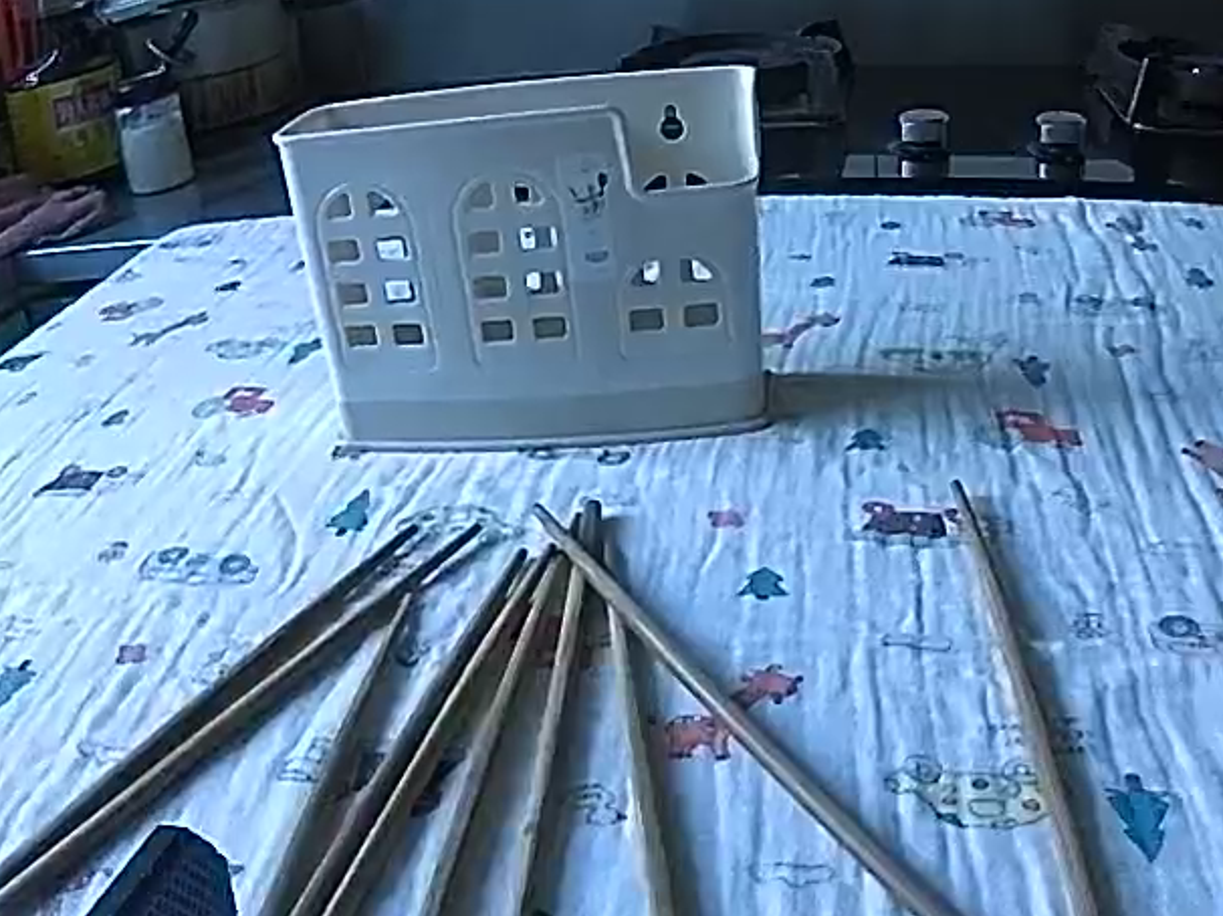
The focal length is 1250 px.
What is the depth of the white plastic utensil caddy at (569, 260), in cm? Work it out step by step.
Actual span ≈ 18.9 cm
Edges: (311, 282), (757, 245)
Span in the image = √((757 - 311)² + (282 - 245)²) = 448 px
Depth = focal length · actual span / span in the image = 1250 · 18.9 / 448 = 52.7 cm
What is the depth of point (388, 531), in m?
0.479
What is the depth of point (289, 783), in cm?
35.5
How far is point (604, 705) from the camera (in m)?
0.380
